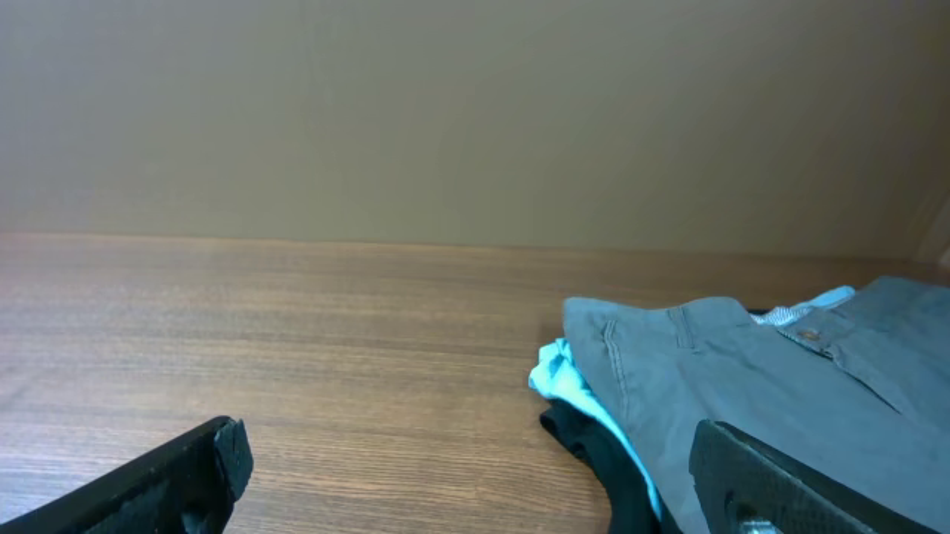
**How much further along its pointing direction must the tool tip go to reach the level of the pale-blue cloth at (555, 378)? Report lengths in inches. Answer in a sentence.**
Projected onto the approach axis, the distance from the fingertips to the pale-blue cloth at (555, 378) comes to 8.9 inches.

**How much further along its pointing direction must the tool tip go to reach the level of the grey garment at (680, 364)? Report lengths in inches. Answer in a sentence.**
Projected onto the approach axis, the distance from the fingertips to the grey garment at (680, 364) comes to 8.3 inches.

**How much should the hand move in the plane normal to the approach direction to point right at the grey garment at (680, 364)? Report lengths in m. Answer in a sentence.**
Aligning the claw with the grey garment at (680, 364) in gripper coordinates takes 0.148 metres right and 0.135 metres down.

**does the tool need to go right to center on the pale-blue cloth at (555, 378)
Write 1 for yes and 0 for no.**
1

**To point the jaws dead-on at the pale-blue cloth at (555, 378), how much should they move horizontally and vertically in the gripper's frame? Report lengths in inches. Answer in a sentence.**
To line the gripper up with the pale-blue cloth at (555, 378) in its own frame, it should move 2.5 inches right and 6.2 inches down.

